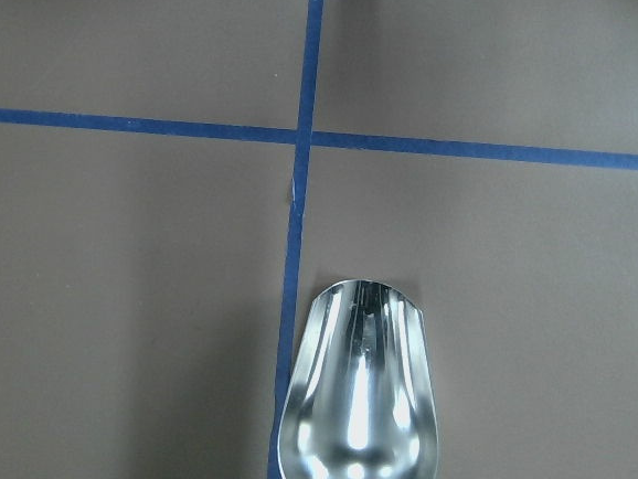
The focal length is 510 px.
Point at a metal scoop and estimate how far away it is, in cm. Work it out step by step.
Location: (359, 391)
Opposite edges: (290, 379), (431, 379)
Apparent span = 431 − 290 = 141 px
True span ≈ 9.0 cm
Distance from the camera = focal length × true span ÷ apparent span = 510 × 9.0 ÷ 141 = 32.6 cm
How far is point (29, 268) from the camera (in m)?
0.362
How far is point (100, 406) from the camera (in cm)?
35.8
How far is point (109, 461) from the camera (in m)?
0.358
